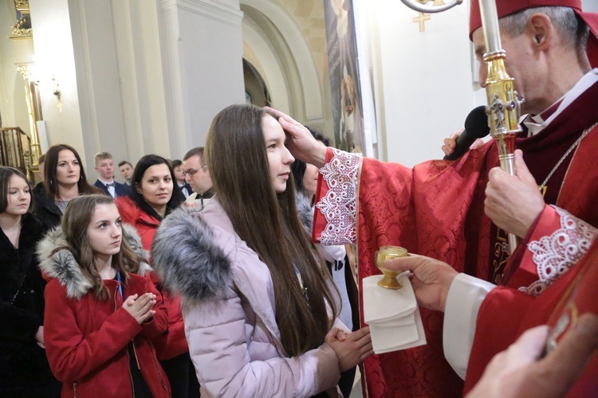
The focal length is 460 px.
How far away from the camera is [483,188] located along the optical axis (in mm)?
1585

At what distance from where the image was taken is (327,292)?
1741 mm

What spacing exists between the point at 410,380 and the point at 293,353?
43 centimetres

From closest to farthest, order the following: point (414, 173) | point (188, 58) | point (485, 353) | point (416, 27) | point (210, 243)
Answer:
point (485, 353) → point (210, 243) → point (414, 173) → point (416, 27) → point (188, 58)

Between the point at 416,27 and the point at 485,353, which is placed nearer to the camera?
the point at 485,353

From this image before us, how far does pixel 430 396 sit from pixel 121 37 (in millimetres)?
7829

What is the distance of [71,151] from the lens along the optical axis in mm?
3838

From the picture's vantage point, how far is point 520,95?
4.55 feet

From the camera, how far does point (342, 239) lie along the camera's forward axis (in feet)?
5.89

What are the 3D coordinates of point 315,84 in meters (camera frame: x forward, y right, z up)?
(13.66, 0.48, 3.39)

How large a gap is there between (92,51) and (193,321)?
24.6ft

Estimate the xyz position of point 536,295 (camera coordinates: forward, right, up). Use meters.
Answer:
(1.01, 0.52, -0.21)

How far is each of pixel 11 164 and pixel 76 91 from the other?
166 inches

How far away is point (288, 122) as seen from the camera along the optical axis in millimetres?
1822

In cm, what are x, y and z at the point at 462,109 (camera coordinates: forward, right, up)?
(447, 159, 87)

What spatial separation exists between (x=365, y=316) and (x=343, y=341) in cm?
38

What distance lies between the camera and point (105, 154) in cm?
643

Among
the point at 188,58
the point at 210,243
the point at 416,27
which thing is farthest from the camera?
the point at 188,58

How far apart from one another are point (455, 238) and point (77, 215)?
184cm

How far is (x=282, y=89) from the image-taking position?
14.0m

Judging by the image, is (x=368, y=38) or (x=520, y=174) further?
(x=368, y=38)

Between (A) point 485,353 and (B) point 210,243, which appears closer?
(A) point 485,353

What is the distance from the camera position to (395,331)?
1287 millimetres
